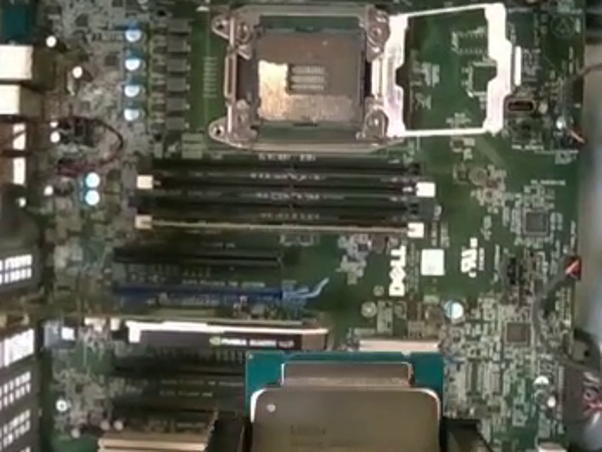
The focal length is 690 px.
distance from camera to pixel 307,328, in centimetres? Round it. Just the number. 30
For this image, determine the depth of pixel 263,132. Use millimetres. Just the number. 363
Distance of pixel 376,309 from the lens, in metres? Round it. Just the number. 0.37
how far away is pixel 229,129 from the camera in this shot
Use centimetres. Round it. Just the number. 36
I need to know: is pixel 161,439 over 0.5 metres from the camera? no
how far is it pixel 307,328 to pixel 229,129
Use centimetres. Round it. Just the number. 12
